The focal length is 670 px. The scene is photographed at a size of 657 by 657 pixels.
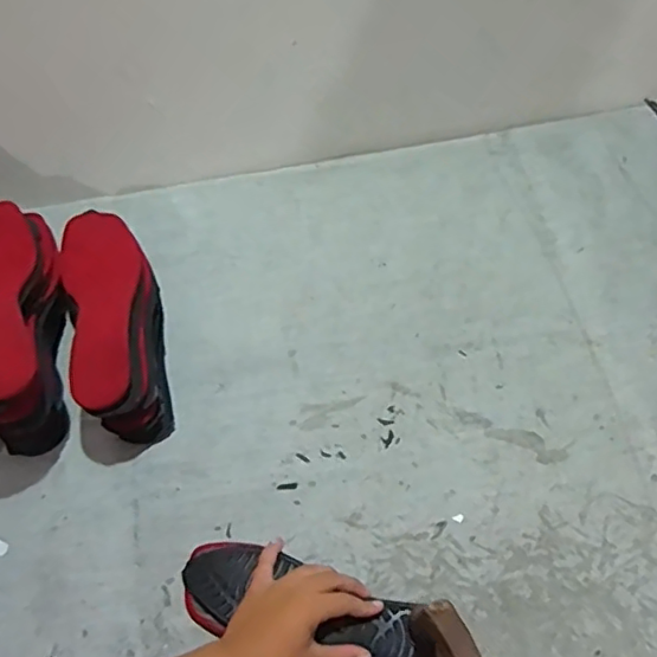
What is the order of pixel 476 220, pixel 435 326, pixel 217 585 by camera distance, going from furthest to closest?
pixel 476 220, pixel 435 326, pixel 217 585

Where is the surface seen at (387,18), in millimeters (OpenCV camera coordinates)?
(62, -323, 741)

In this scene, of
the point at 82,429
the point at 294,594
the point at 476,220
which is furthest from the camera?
the point at 476,220

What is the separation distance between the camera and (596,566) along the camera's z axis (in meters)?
0.610

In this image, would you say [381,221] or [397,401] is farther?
[381,221]

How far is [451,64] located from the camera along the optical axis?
0.793 meters

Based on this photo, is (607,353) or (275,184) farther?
(275,184)

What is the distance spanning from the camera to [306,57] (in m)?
0.765

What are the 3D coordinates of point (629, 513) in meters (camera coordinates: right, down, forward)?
(0.288, 0.178, 0.635)

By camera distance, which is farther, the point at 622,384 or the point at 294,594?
the point at 622,384

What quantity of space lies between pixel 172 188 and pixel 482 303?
15.92 inches

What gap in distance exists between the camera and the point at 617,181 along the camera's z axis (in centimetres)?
86.0

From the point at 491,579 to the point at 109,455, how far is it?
388 millimetres

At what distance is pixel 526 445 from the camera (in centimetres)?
67.5

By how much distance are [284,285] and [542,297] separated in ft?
0.957

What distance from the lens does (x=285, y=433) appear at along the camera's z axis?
2.226 feet

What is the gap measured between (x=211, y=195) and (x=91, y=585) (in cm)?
48.2

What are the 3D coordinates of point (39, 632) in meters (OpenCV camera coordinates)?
(-0.254, 0.268, 0.565)

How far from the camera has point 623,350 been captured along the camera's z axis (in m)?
0.730

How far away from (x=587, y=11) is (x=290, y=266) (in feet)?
1.413

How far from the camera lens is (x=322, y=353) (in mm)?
729

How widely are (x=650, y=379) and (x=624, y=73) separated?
0.406 m

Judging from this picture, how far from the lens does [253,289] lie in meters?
0.772
